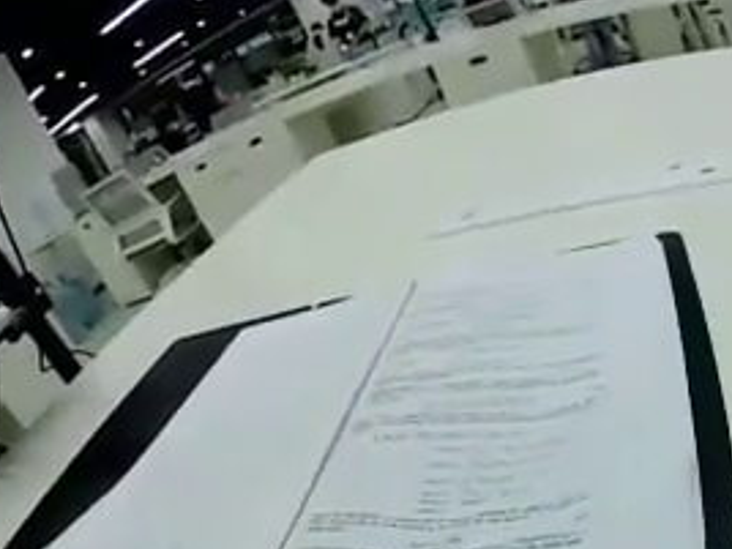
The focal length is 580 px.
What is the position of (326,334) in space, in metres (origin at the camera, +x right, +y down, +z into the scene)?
(-0.030, 0.046, 0.438)

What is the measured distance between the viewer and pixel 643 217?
15.94 inches

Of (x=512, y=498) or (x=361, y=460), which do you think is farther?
(x=361, y=460)

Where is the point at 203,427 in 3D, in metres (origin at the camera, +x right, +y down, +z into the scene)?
(-0.117, 0.109, 0.395)

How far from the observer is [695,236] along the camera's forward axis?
1.157ft

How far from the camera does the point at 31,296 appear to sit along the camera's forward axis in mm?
669

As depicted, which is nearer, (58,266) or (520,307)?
(520,307)

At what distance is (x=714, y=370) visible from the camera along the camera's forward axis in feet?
0.789

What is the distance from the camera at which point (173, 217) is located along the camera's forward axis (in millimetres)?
3200

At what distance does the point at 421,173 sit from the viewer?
0.756m

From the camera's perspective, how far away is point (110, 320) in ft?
11.809

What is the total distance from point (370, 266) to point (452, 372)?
9.13 inches

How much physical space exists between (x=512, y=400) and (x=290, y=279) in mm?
359

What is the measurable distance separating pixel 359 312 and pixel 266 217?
0.519 meters

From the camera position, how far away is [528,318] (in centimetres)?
33.3

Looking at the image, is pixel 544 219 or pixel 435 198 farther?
pixel 435 198

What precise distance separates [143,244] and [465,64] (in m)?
2.100

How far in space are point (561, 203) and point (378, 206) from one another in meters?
0.262

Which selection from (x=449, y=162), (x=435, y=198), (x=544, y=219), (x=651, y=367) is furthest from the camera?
(x=449, y=162)

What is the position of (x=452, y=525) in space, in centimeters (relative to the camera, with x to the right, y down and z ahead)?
(3.7, 10.2, 21.9)

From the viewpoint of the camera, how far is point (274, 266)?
2.173 ft

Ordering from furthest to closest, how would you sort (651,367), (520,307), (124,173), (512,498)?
1. (124,173)
2. (520,307)
3. (651,367)
4. (512,498)

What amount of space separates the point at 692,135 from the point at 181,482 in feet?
1.846
